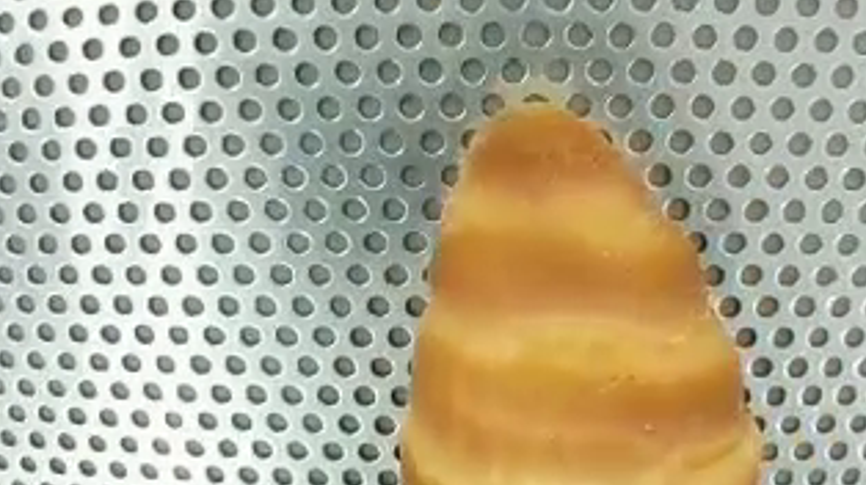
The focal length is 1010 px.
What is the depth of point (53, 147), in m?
0.204
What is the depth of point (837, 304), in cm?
20.4
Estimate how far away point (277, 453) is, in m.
0.223
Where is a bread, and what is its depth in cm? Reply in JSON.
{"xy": [577, 428], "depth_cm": 16.7}
